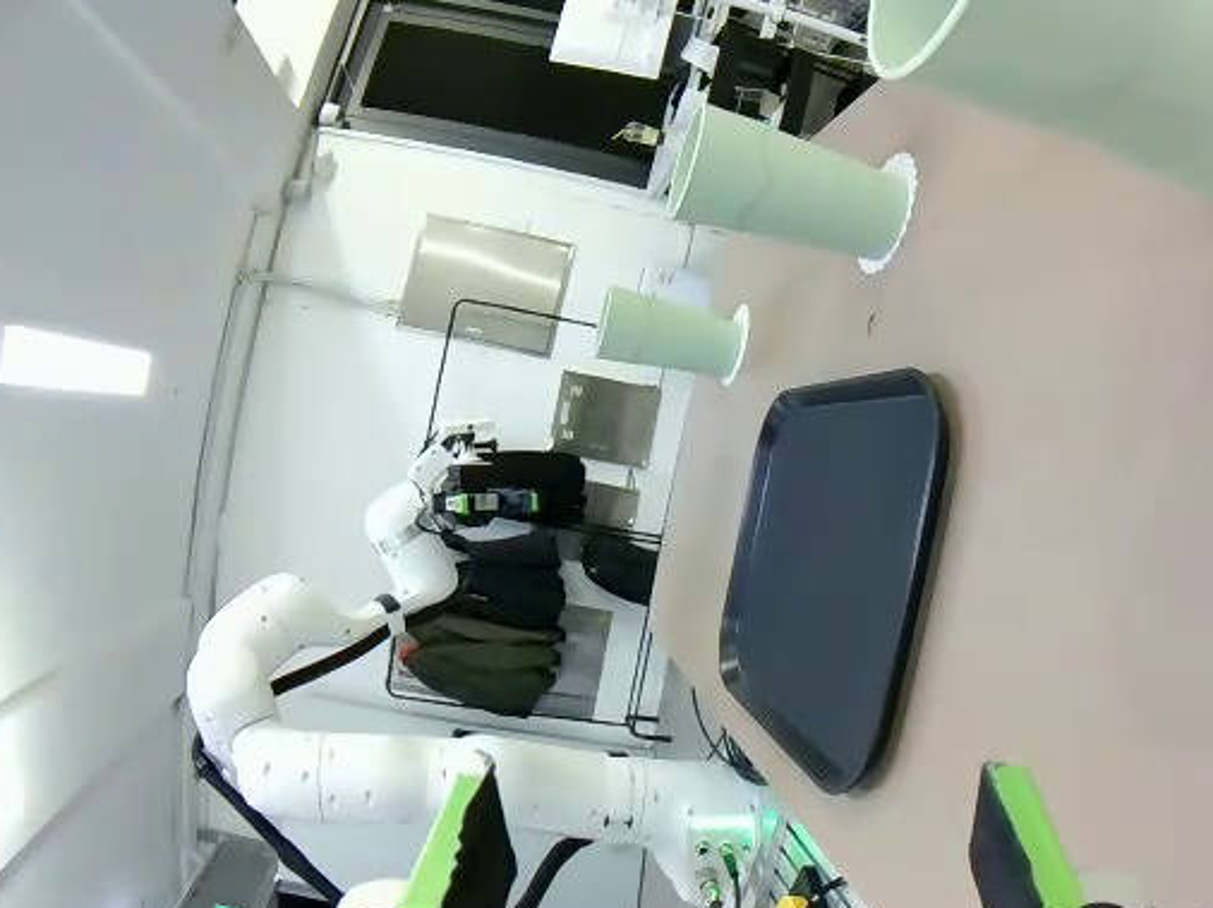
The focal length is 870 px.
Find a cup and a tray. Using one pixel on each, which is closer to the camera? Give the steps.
Cup: at (643, 331), depth ≈ 92.6 cm
Tray: at (835, 542), depth ≈ 60.8 cm
Compare the depths: 60.8 < 92.6
Closer: tray
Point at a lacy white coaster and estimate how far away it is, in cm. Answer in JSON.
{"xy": [902, 168], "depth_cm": 59.6}
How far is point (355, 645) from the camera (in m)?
1.154
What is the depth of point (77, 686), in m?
2.539
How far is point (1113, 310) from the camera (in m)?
0.350
